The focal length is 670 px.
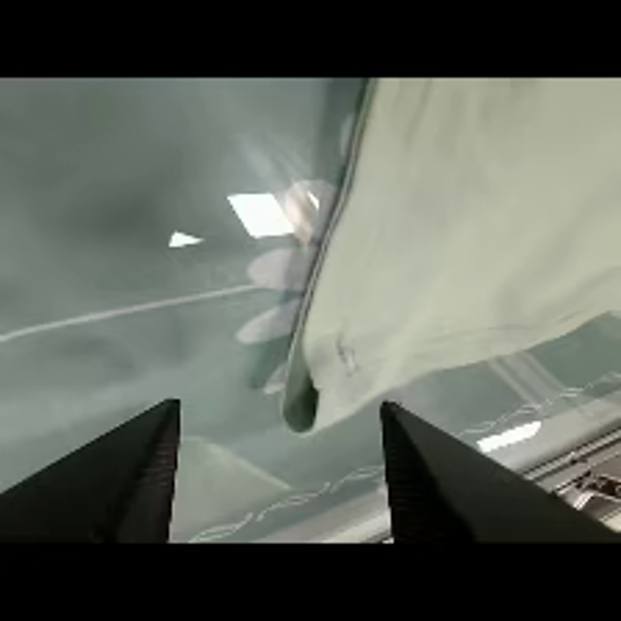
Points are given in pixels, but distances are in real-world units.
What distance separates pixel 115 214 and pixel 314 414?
11.4 centimetres

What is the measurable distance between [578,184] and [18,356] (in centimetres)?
18.6

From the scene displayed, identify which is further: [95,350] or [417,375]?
[417,375]

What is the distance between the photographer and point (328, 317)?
0.198 m

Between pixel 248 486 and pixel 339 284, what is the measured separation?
0.093 metres

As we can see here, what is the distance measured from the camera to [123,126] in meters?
0.130

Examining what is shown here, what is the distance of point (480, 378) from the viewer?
28.7 centimetres

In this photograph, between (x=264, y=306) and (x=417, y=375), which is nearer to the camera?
(x=264, y=306)

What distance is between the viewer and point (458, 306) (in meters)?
0.236

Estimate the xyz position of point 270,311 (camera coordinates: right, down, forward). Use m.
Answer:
(-0.005, -0.003, 0.186)

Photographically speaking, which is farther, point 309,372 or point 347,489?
point 347,489

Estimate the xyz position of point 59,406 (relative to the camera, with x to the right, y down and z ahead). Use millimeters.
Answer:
(-58, 21, 168)

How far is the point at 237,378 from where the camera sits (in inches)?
7.79

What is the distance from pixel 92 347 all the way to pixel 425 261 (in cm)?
10.4

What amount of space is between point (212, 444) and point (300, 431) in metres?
0.034

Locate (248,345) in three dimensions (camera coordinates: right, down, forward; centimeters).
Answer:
(-1.2, 0.7, 19.1)

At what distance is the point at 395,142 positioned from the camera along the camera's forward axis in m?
0.169

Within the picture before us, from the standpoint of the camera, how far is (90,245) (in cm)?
14.3

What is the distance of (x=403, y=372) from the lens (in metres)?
0.245

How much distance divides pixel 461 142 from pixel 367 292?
50mm

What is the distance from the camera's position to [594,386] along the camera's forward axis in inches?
14.55
